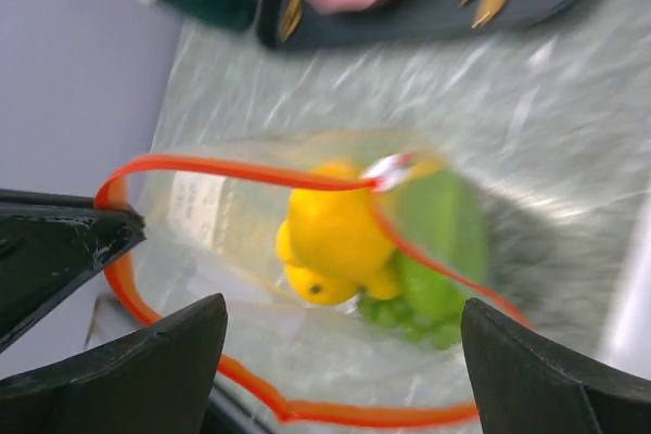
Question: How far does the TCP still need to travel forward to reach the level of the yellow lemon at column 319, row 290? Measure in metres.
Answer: 0.097 m

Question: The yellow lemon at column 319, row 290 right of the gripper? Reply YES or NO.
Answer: NO

